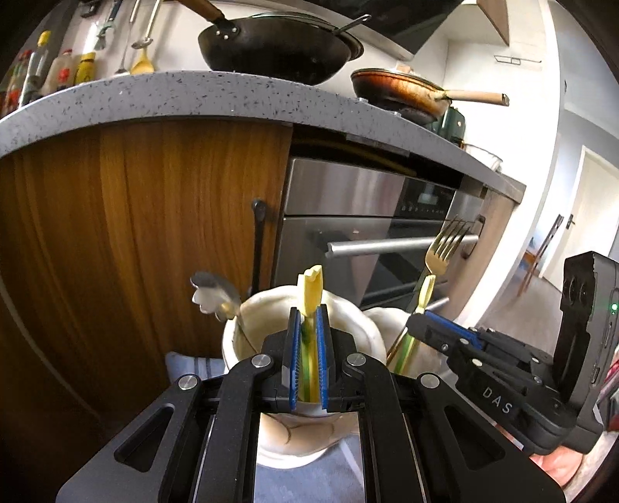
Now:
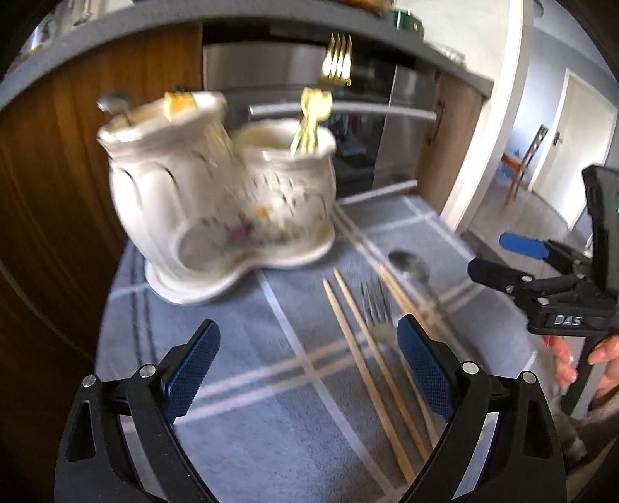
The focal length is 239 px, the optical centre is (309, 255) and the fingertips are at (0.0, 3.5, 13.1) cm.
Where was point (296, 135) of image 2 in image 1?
[404, 326]
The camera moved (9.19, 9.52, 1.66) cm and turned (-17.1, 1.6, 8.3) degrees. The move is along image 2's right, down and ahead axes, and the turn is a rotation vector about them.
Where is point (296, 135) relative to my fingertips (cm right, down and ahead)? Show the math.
In image 1: (404, 326)
Lens distortion: too large to triangulate
Depth by eye: about 18.2 cm
Right of the camera: about -1.1 cm
Down from the camera: about -10.1 cm
From the fingertips = (right, down, depth) - fingertips = (-1.1, -10.1, 18.2) - (0.0, 3.5, 13.1) = (-1.1, -13.6, 5.1) cm
Between the fingers? no
